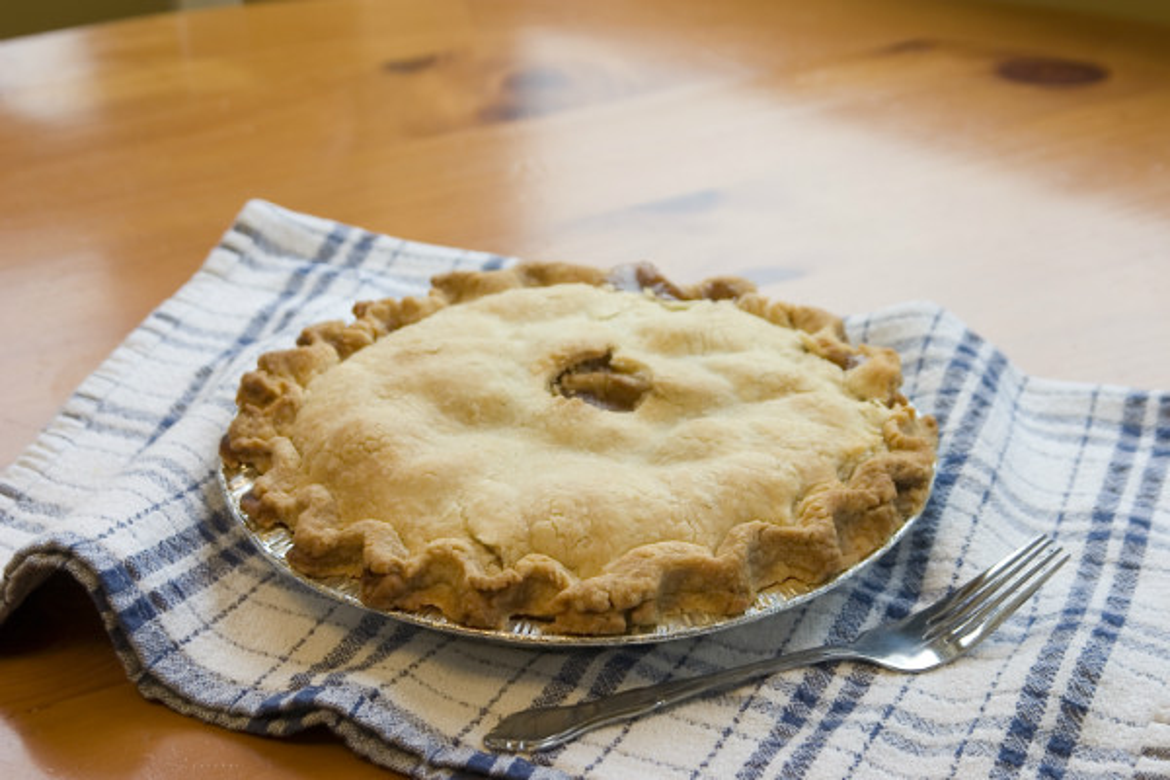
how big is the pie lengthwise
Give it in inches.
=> 8.9 inches
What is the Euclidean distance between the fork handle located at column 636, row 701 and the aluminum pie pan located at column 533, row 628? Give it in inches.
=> 1.5 inches
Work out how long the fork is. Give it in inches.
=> 7.3 inches
